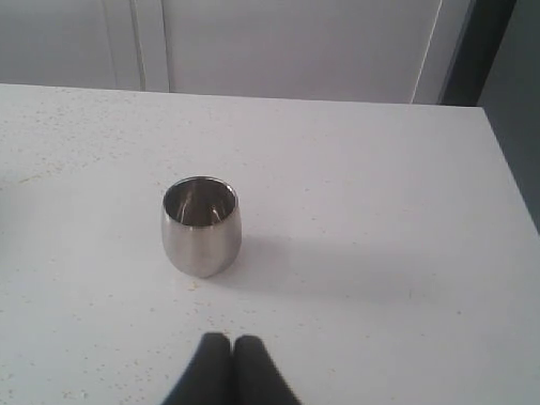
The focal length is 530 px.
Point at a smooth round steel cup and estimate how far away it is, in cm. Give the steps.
Location: (201, 211)
Edge pixels: (201, 176), (201, 277)
Size in pixels = 277 - 176 = 101 px
Actual size ~ 9.4 cm
Distance from the camera = focal length * actual size / size in pixels = 530 * 9.4 / 101 = 49.3 cm
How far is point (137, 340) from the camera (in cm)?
45.7
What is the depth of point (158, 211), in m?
0.569
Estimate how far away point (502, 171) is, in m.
0.605
